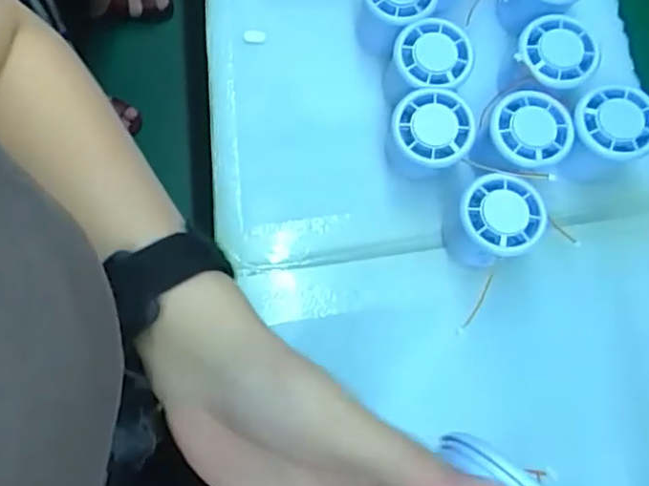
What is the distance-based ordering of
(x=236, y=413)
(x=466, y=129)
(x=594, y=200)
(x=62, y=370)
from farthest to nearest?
1. (x=594, y=200)
2. (x=466, y=129)
3. (x=236, y=413)
4. (x=62, y=370)

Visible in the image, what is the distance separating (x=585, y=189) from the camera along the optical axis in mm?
501

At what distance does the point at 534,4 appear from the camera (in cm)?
49.8

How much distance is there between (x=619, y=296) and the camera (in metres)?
0.468

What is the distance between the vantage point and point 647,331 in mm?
464

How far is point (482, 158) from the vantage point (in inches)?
17.95

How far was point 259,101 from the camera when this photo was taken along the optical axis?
500 mm

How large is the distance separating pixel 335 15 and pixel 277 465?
0.386 meters

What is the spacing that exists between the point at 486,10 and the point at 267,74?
0.616 feet

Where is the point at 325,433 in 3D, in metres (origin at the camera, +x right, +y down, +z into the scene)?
(0.000, 0.058, 0.196)

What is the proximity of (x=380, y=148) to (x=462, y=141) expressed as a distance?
69 millimetres

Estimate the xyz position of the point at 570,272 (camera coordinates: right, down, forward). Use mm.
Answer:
(172, 20, 474)

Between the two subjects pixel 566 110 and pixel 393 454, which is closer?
pixel 393 454

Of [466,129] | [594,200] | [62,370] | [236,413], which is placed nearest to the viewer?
[62,370]

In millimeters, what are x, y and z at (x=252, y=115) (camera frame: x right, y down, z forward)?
(-58, -102, 496)

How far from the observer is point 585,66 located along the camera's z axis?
0.473 meters

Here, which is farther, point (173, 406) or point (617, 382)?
point (617, 382)

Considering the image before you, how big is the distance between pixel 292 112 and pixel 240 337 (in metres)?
0.308

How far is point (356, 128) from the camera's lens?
49.6 cm

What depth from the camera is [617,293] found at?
468 millimetres

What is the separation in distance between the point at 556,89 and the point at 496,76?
0.055 metres

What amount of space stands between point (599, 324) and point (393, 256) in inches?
5.73

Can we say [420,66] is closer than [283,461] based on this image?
No
